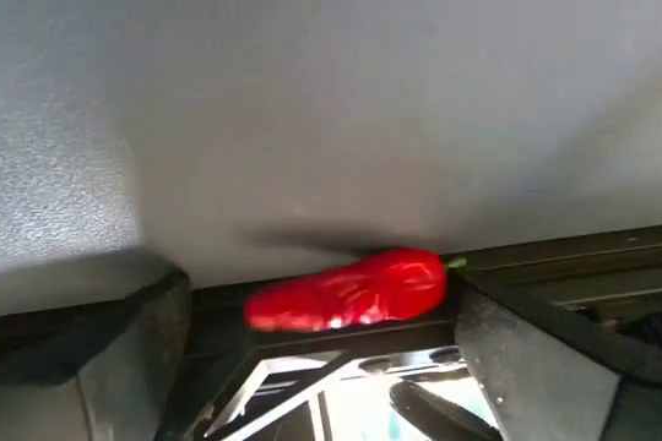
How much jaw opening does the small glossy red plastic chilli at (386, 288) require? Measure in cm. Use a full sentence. From the image, the width of the small glossy red plastic chilli at (386, 288) is estimated at 1.4 centimeters.
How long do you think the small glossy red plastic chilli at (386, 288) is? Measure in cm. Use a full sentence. Lengthwise, the small glossy red plastic chilli at (386, 288) comes in at around 5.1 centimeters.
